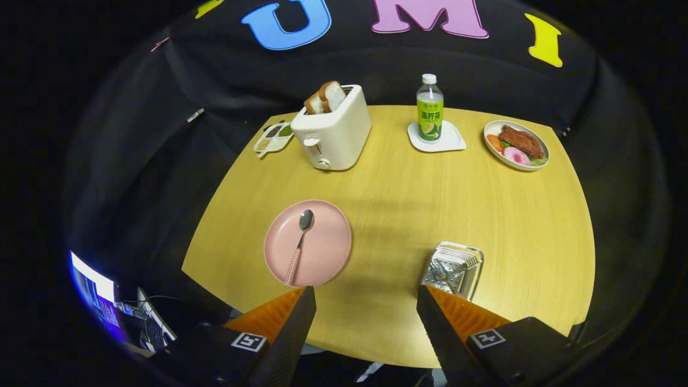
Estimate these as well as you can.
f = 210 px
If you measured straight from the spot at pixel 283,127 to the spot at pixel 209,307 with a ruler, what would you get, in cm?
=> 126.1 cm.
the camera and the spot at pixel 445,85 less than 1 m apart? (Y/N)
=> Y.
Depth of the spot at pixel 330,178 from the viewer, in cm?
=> 53.0 cm.
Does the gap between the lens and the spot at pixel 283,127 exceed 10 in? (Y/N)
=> Y.
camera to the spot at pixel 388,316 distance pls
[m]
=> 0.294 m.
